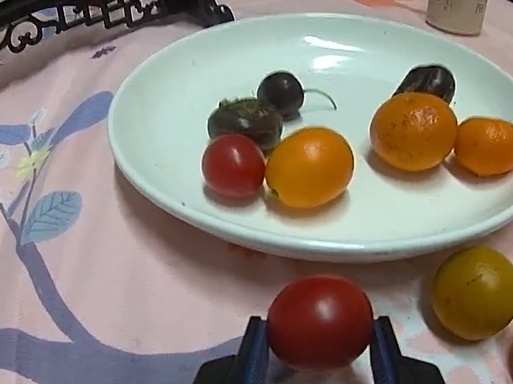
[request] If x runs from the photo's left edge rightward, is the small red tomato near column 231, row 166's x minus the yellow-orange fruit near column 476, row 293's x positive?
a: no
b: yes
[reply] a
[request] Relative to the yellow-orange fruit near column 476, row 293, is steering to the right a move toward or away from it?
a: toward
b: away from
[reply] a
